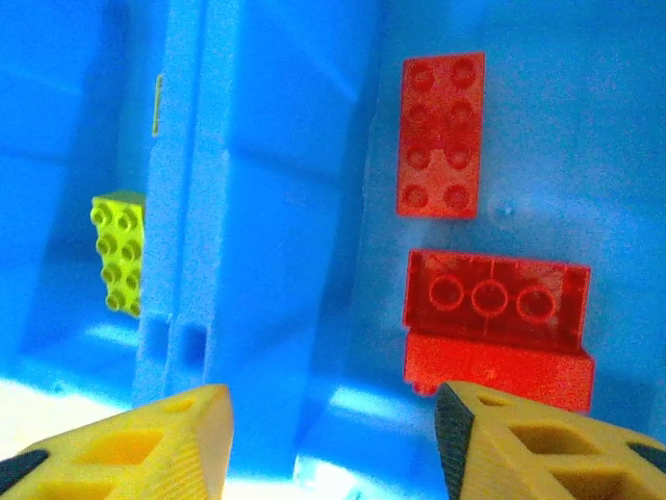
Report the longest visible dimension of the red lego seen at (x=442, y=136). Measure in centimeters. Answer in JSON. -> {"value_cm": 6.4}
The lime-green legos seen at (x=116, y=255) and the red lego seen at (x=442, y=136): distance, in centimeters? Answer in JSON. -> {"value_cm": 16.6}
would the red lego seen at (x=442, y=136) be more than 1.4 cm across
Answer in JSON. -> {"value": true}
